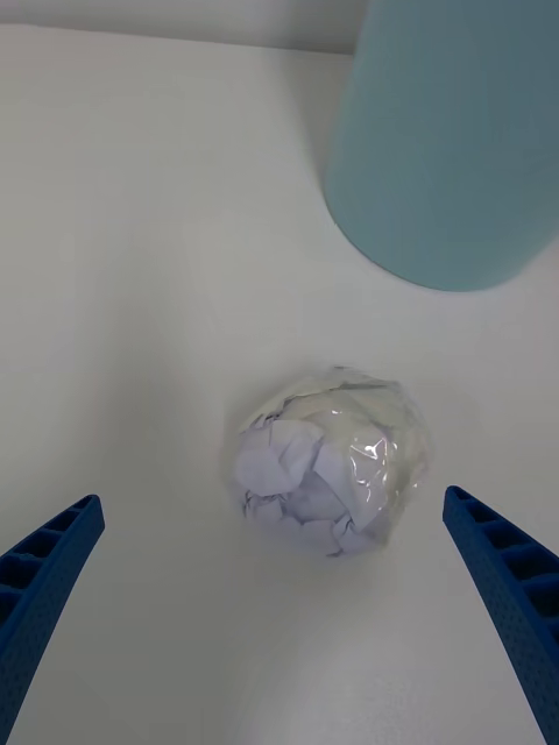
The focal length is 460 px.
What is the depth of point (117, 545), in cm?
19.0
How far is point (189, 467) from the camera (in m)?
0.209
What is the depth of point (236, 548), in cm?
19.6
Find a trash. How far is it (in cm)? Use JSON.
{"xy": [327, 462], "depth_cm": 15.5}
